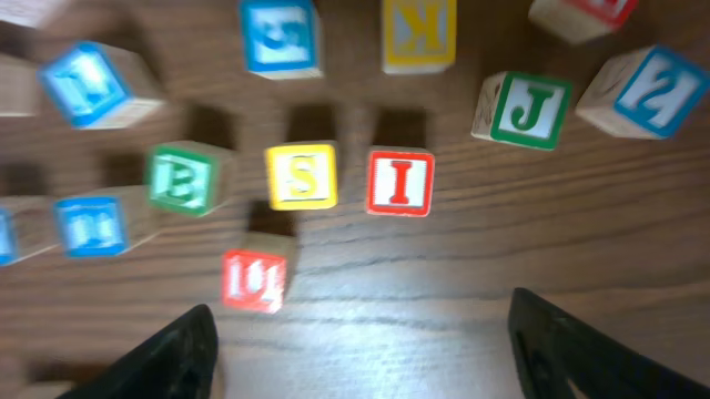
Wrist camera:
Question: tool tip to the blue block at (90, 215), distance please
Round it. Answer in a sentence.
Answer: The separation between the fingertips and the blue block at (90, 215) measures 16cm.

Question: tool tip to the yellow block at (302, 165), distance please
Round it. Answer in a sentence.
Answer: The separation between the fingertips and the yellow block at (302, 165) measures 9cm.

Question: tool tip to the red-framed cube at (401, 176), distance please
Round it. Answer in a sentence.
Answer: The separation between the fingertips and the red-framed cube at (401, 176) measures 9cm.

